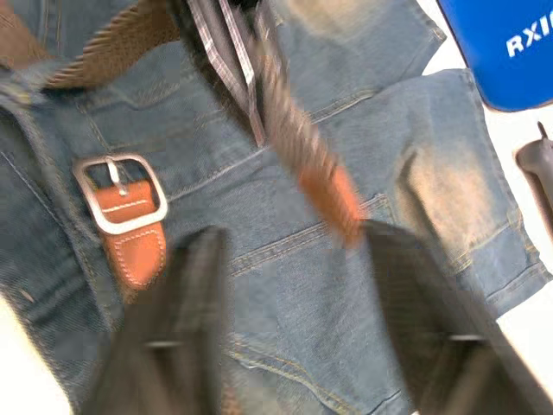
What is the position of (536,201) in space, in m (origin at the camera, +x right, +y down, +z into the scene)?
(0.342, -0.006, 0.441)

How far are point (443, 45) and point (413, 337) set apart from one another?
0.480 meters

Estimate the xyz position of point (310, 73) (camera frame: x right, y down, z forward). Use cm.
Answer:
(3.1, -11.9, 30.2)

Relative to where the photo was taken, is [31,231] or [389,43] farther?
[389,43]

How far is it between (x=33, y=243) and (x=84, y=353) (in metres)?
0.061

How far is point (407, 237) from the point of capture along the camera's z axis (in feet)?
0.267

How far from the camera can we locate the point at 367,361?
260 millimetres

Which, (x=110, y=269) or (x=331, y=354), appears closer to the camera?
(x=110, y=269)

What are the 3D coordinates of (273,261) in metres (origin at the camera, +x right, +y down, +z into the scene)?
(-0.002, 0.039, 0.241)

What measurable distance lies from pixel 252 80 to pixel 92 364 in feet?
0.518

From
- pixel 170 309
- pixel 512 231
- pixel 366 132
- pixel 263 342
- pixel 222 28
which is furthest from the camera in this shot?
pixel 512 231

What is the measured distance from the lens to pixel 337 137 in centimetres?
29.4

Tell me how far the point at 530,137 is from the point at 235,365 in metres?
0.510

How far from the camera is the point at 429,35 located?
0.423 m

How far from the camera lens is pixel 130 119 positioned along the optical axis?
21.6 centimetres

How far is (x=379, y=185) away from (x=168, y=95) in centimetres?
19.1

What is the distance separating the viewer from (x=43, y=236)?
0.570ft

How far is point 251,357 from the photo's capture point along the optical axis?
21.4 cm

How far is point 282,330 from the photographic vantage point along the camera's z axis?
23.2 centimetres

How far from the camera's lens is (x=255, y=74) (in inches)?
4.14

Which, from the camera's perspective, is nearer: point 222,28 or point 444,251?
point 222,28

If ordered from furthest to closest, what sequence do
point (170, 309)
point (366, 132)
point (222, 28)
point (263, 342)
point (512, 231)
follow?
point (512, 231) → point (366, 132) → point (263, 342) → point (222, 28) → point (170, 309)

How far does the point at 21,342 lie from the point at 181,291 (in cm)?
16.3
